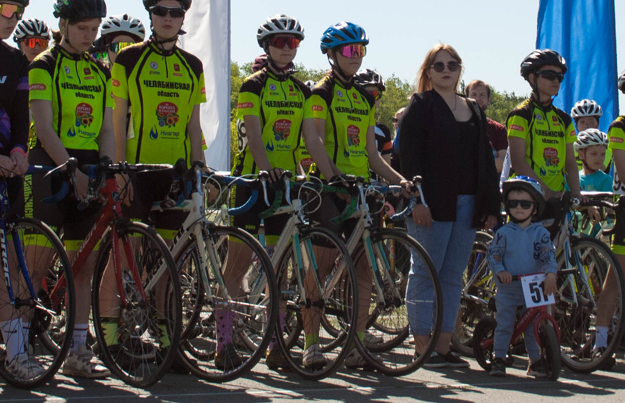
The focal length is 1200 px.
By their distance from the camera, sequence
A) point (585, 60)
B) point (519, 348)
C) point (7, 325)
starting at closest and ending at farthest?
point (7, 325), point (519, 348), point (585, 60)

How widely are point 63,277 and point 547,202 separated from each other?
11.4 feet

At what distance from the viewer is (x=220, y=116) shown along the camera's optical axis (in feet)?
45.1

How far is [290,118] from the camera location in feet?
29.2

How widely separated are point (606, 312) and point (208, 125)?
6112 millimetres

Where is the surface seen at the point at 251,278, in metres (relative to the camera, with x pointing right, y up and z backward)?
(-0.38, -0.47, -7.53)

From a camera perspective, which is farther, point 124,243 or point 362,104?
point 362,104

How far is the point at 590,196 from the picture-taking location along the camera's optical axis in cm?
919

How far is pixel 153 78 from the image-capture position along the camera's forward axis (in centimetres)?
794

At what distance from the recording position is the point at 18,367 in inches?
276

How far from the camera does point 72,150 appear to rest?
25.4 ft

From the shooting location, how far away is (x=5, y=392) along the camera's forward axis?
695 centimetres

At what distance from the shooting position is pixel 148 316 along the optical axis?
7.35 meters

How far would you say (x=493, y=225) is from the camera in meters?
8.75

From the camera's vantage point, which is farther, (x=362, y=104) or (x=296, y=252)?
(x=362, y=104)

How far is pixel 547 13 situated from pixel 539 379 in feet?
23.1

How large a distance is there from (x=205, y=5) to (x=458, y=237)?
6.50m

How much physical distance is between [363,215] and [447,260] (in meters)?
1.01

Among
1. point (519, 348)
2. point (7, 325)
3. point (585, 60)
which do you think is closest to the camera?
point (7, 325)

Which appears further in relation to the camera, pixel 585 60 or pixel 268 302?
pixel 585 60

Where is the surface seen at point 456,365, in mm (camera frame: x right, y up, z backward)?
(1059, -1197, -8874)

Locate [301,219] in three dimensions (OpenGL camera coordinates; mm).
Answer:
(-72, -116, -7849)

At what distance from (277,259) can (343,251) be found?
0.45 m
